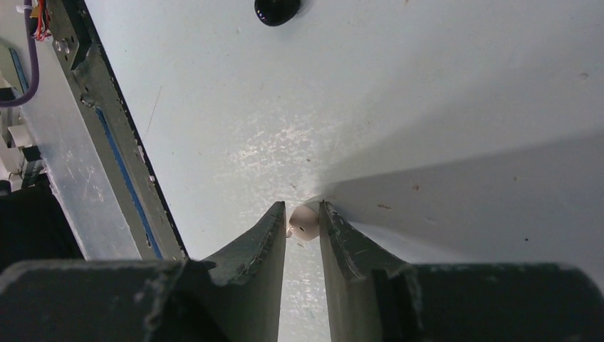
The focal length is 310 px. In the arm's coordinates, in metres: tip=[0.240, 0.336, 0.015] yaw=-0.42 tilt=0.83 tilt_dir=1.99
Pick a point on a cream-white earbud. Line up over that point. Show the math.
Cream-white earbud: at (305, 217)
Where the gripper would land: (313, 202)
Gap right in the picture ≈ 0.000 m
Gap up in the picture ≈ -0.007 m
Picture right, in the arm's axes = (cos(yaw), sin(yaw)) = (cos(-0.42), sin(-0.42)) = (0.913, -0.408)
Picture up, in the arm's axes = (-sin(yaw), cos(yaw)) = (0.408, 0.913)
Move = gap right * picture right + gap up * picture up = 0.000 * (0.913, -0.408) + (-0.007) * (0.408, 0.913) = (-0.003, -0.006) m
Target = tip + move = (0.240, 0.336) + (-0.003, -0.006) = (0.237, 0.330) m
Distance to move = sqrt((-0.003)^2 + (-0.006)^2) = 0.007 m
Already lined up (within 0.02 m)? 0.007 < 0.02, so yes
